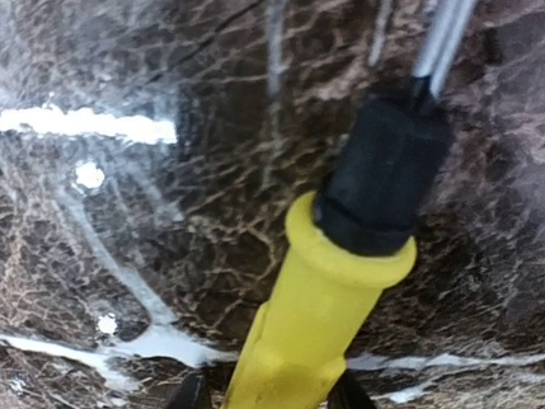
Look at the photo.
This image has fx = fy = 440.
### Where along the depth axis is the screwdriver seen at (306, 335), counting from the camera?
roughly 6.3 centimeters

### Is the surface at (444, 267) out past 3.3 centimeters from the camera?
yes

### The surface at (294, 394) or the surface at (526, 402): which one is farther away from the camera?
the surface at (526, 402)

